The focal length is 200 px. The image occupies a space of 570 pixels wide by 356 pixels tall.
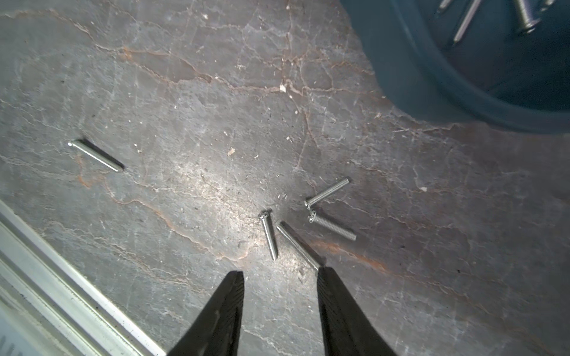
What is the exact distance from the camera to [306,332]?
0.149 meters

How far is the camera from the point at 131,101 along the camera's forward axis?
6.03 inches

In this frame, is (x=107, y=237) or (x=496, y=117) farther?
(x=107, y=237)

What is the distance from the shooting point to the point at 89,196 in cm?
16.5

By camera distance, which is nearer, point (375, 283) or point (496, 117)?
point (496, 117)

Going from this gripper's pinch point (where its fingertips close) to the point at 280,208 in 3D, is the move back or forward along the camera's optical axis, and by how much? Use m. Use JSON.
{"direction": "forward", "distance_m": 0.049}

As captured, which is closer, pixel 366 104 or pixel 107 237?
pixel 366 104

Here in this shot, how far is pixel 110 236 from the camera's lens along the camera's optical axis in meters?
0.166

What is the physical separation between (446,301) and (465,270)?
23 millimetres

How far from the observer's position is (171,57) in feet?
0.480

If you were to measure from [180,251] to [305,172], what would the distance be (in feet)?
0.377

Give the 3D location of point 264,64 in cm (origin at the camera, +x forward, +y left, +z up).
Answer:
(13.8, 1.1, 7.0)

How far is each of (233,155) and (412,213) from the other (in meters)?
0.128

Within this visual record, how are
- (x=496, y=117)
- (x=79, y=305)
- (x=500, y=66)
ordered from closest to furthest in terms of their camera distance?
(x=496, y=117)
(x=500, y=66)
(x=79, y=305)

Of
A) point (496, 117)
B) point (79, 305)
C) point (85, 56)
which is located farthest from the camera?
point (79, 305)

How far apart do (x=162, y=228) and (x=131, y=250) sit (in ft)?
0.114

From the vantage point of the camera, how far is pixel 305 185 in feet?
0.460

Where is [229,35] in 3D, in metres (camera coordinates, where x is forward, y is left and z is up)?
(0.139, 0.036, 0.089)

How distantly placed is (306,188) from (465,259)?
0.367 ft

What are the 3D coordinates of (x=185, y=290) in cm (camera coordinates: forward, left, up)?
(16.0, 7.7, -8.9)

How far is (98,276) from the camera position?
6.72 inches

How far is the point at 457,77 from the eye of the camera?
0.063m

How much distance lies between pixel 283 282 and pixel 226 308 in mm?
82

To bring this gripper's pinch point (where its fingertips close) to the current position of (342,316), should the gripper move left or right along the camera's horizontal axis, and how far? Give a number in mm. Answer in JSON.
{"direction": "right", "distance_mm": 20}

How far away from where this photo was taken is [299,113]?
0.450 ft

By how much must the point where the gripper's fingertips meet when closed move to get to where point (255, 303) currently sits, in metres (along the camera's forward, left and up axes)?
(0.058, 0.020, -0.044)

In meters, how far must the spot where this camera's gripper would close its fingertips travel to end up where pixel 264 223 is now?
0.051
